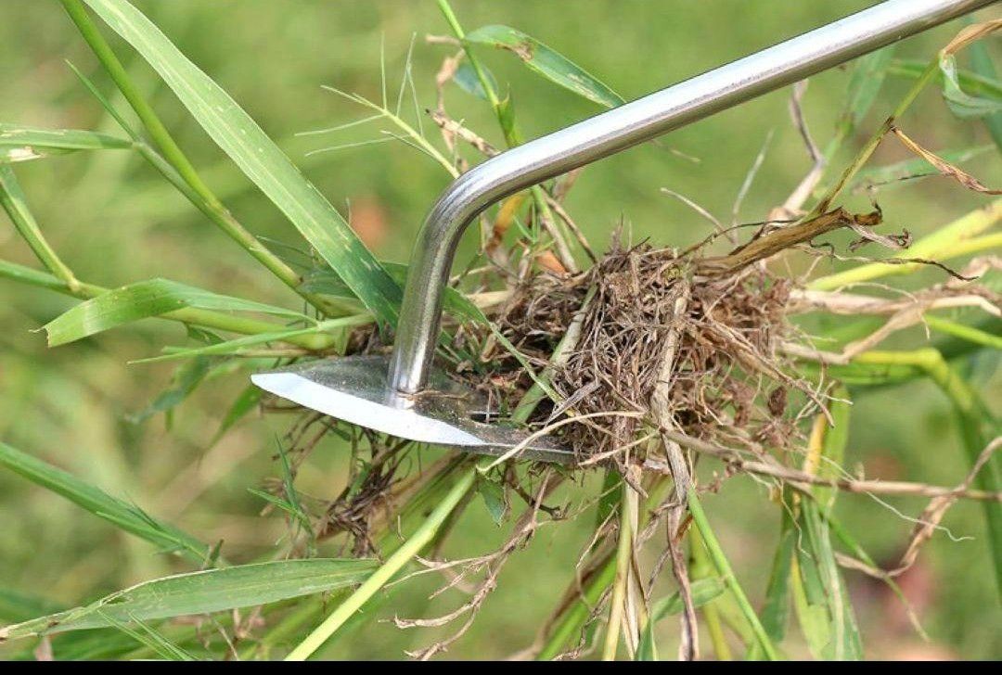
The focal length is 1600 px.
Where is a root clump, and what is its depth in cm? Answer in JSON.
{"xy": [660, 351], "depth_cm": 45.6}
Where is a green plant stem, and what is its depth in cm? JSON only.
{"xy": [386, 569], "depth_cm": 44.6}
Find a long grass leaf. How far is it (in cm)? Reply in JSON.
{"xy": [146, 309], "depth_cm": 46.6}
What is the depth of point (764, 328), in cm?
48.8
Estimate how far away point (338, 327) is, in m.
0.483
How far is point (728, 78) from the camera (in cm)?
40.7
